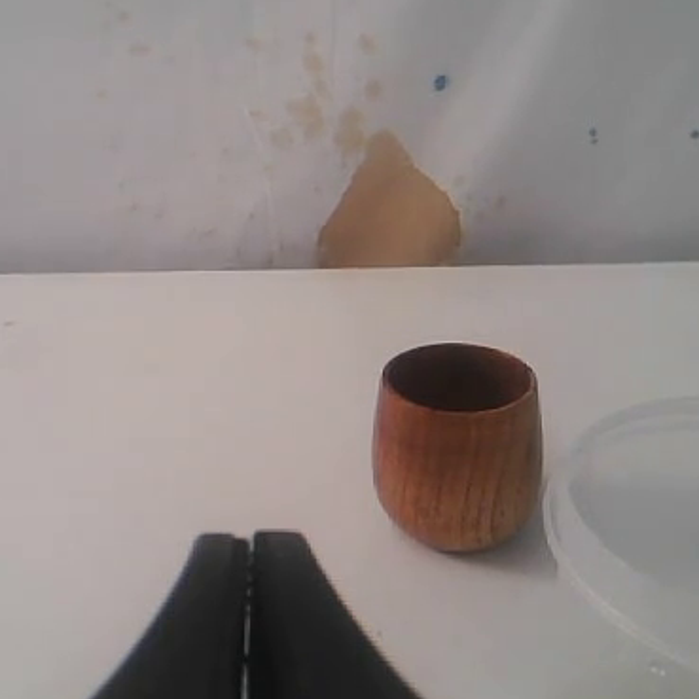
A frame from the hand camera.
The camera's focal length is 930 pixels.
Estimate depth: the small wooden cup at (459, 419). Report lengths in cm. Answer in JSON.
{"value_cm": 38.0}

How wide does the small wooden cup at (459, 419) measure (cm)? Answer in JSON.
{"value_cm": 7.0}

